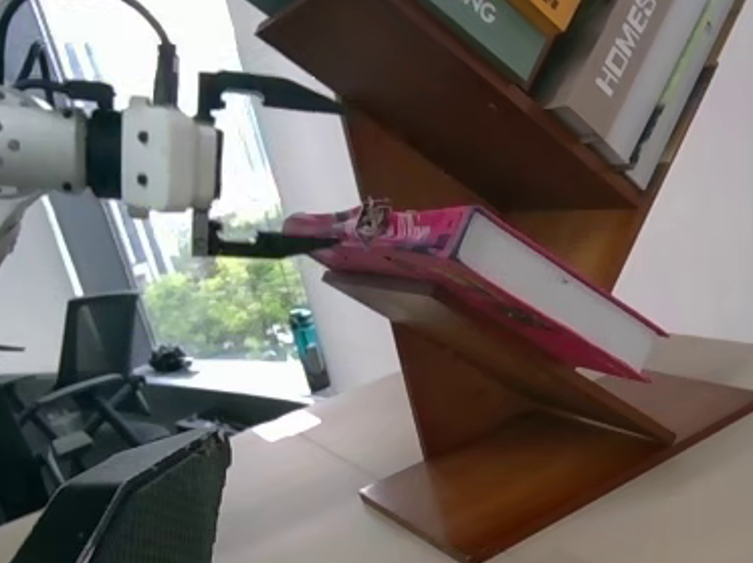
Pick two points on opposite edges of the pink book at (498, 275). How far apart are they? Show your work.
Physical size ~ 18.4 cm
Edges: (341, 211), (655, 339)
Apparent size = sqrt((655 - 341)**2 + (339 - 211)**2) = 339 px
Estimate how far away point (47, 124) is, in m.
0.428
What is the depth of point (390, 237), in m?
0.406
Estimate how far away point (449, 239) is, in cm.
37.4
